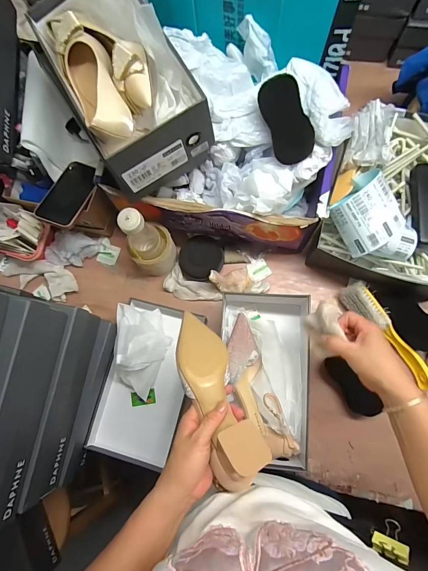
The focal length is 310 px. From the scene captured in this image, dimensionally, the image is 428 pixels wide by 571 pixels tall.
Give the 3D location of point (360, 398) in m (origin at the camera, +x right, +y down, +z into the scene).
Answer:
(0.274, 0.215, 0.562)

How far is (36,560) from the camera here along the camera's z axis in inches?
22.35

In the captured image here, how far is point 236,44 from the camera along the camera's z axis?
56.5cm

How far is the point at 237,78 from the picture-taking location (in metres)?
0.556

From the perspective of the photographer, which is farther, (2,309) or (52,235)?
(52,235)

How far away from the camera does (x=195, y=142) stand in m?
0.482

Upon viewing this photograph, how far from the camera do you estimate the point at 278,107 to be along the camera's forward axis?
1.633 feet

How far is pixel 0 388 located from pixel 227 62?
606mm

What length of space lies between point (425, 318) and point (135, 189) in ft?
1.815

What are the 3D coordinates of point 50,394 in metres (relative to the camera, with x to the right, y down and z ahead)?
(-0.244, 0.164, 0.440)

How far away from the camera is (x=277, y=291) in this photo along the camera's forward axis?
0.644 meters

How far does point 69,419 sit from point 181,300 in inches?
11.91

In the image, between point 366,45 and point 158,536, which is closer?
point 158,536

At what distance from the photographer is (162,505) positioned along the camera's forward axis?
0.319 m

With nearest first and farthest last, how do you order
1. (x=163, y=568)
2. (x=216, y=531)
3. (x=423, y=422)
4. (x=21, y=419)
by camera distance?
(x=163, y=568) < (x=216, y=531) < (x=423, y=422) < (x=21, y=419)

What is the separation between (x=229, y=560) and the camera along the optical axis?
0.242 meters

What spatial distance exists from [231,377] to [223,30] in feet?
1.914

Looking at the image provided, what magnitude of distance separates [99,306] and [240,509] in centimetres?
48.2

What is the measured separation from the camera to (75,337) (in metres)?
0.473

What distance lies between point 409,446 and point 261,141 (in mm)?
502

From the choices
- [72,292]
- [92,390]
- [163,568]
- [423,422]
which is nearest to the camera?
[163,568]

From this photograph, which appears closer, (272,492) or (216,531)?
(216,531)

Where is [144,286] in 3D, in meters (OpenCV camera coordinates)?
(-0.151, 0.006, 0.667)
